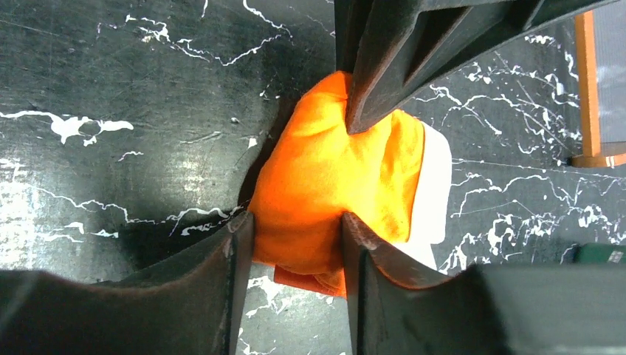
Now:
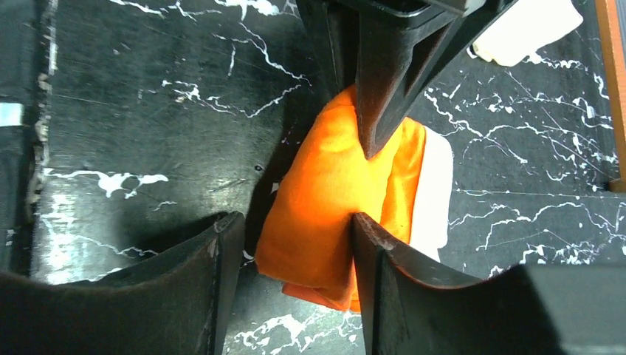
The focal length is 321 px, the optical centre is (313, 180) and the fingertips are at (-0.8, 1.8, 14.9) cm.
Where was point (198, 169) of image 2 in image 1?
[168, 118]
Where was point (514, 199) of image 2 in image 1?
[488, 169]
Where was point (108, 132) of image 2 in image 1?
[60, 68]
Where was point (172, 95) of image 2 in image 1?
[137, 33]
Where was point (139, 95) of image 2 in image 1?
[98, 29]
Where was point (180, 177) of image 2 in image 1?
[147, 125]
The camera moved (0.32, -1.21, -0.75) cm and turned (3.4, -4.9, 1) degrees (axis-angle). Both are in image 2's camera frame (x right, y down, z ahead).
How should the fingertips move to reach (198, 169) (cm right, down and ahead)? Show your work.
Same point in image 1: (168, 118)
Lens distortion: small
With the camera's turn undone = (168, 118) rotated by (-3.4, 4.9, -1) degrees = (200, 141)
Disparity in y = 141 − 169 = -28 px
Pixels from centre = 141 − 180 = -39 px
Depth = (focal length × move down − pixels from centre × move ahead) / disparity = (321 × (-1.21) − (-39) × (-0.75)) / (-28) = (-388.41 − 29.25) / (-28) = -417.66 / (-28) = 14.9 cm
Right of the camera = (x − centre x) × depth / focal length = (198 − 313) × 14.9 / 321 = -5.3 cm
Down from the camera = (y − centre y) × depth / focal length = (169 − 180) × 14.9 / 321 = -0.5 cm
From the fingertips = (right, down, depth) − fingertips = (-5.3, -0.5, 14.9) − (-0.8, 1.8, 14.9) = (-4.5, -2.3, 0.0) cm
Would closing now pinch that exact spot? no
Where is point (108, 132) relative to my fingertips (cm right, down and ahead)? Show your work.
Same point in image 1: (60, 68)
Lens distortion: small
With the camera's turn undone = (60, 68) rotated by (-3.4, 4.9, -1) degrees = (104, 99)
Disparity in y = 99 − 132 = -33 px
Pixels from centre = 99 − 180 = -81 px
Depth = (focal length × move down − pixels from centre × move ahead) / disparity = (321 × (-1.21) − (-81) × (-0.75)) / (-33) = (-388.41 − 60.75) / (-33) = -449.16 / (-33) = 13.6 cm
Right of the camera = (x − centre x) × depth / focal length = (108 − 313) × 13.6 / 321 = -8.7 cm
Down from the camera = (y − centre y) × depth / focal length = (132 − 180) × 13.6 / 321 = -2.0 cm
From the fingertips = (right, down, depth) − fingertips = (-8.7, -2.0, 13.6) − (-0.8, 1.8, 14.9) = (-7.9, -3.8, -1.3) cm
Would closing now pinch that exact spot? no
